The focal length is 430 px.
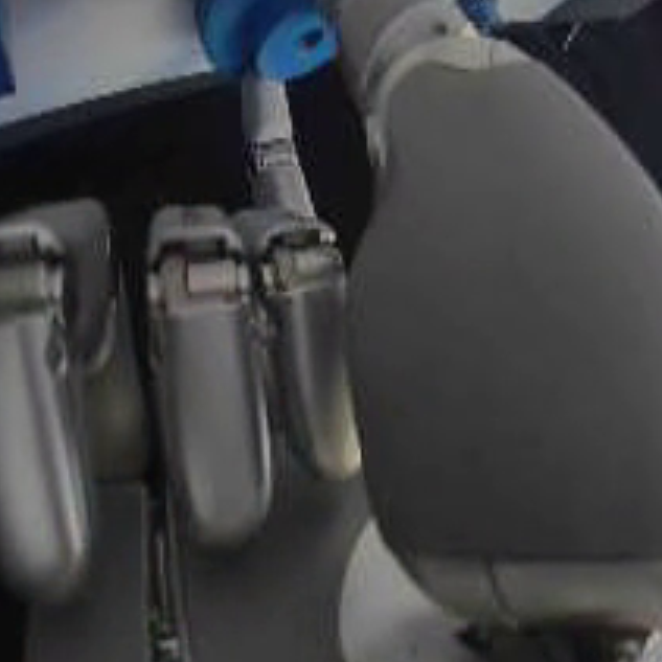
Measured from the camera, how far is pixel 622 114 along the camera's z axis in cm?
110.6

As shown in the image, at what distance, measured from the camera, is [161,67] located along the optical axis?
0.451 ft

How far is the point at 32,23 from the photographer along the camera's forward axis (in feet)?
0.271

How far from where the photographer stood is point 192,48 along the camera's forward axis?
0.443 ft

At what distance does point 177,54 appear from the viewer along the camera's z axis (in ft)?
0.438
